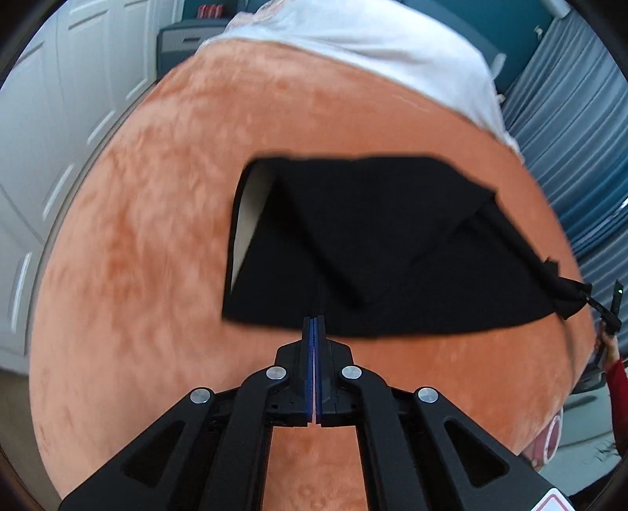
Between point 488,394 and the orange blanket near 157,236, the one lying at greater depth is point 488,394.
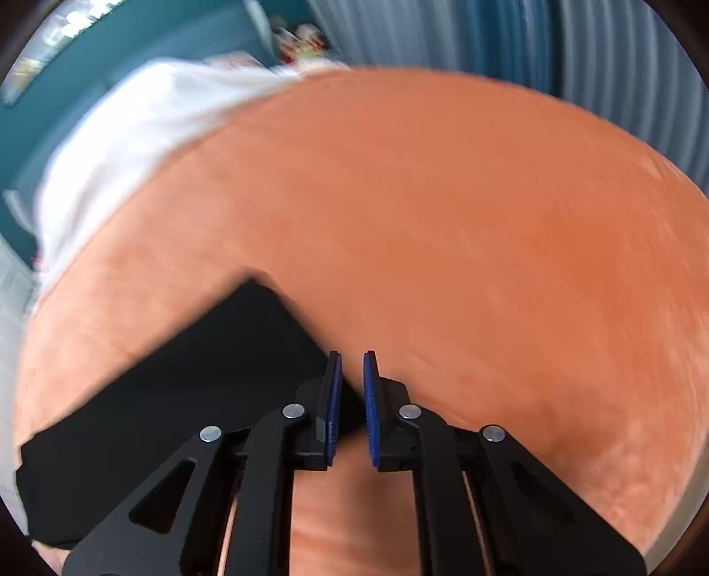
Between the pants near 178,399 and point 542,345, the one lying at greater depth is the pants near 178,399.
